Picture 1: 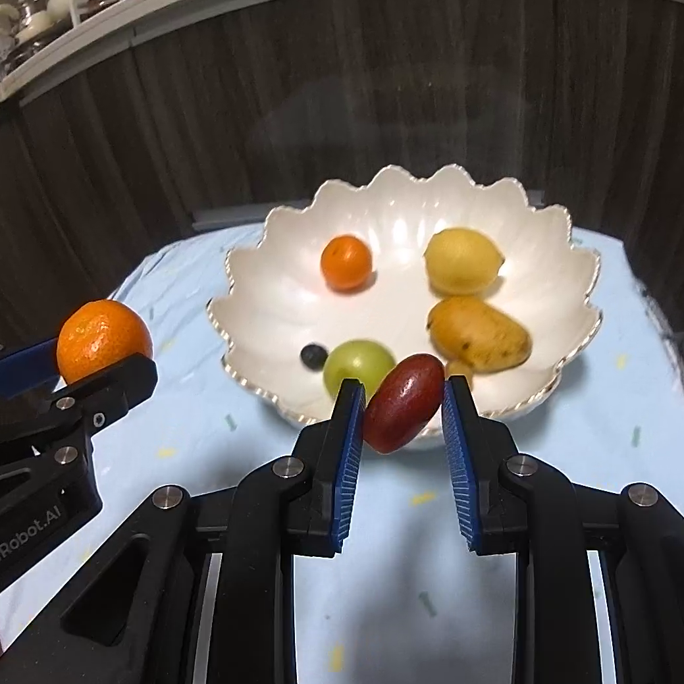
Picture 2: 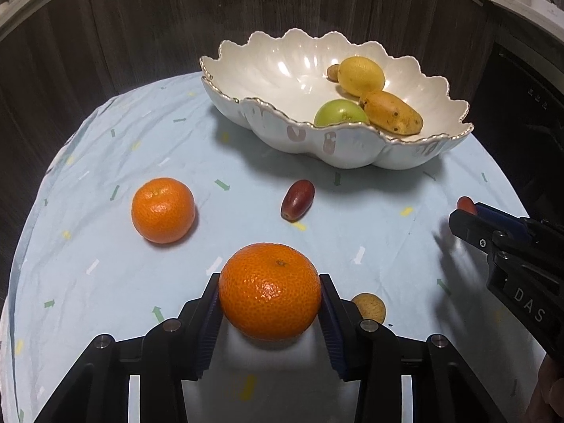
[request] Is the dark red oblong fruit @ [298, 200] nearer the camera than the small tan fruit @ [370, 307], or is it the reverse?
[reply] The small tan fruit
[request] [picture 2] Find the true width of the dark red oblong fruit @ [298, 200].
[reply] 19 millimeters
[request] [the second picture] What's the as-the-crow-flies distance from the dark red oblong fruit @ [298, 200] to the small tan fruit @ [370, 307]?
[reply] 85 millimeters
